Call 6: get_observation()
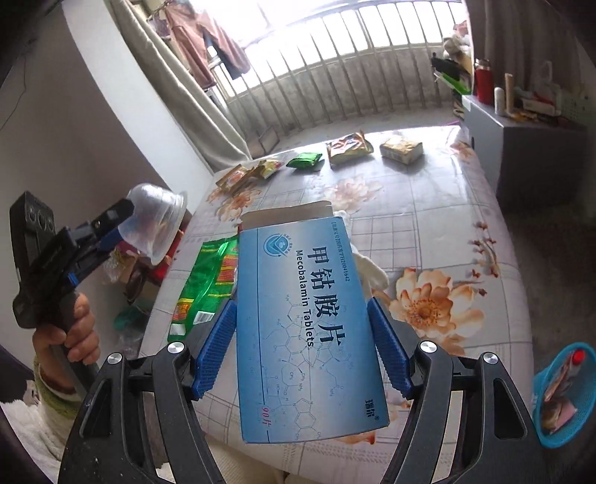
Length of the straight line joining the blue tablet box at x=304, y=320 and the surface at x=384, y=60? 202.8 centimetres
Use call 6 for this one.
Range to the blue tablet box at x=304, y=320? 10.4 centimetres
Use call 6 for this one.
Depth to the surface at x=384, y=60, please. 130.0 centimetres
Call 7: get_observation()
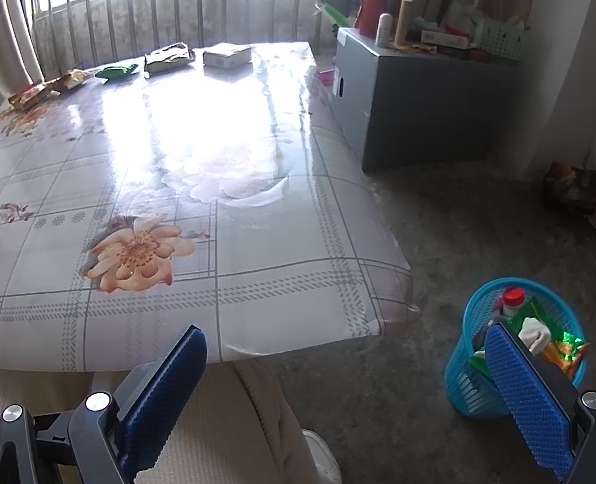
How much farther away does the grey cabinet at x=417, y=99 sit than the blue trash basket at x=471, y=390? 40.0 centimetres
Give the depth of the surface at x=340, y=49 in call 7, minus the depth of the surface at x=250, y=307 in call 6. 94.7 centimetres
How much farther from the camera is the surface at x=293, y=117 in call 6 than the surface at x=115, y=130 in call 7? 156.1 centimetres
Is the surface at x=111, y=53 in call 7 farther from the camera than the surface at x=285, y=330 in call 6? Yes
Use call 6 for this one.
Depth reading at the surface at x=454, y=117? 127.6 centimetres
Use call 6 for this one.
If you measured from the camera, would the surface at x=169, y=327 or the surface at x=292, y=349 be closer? The surface at x=292, y=349
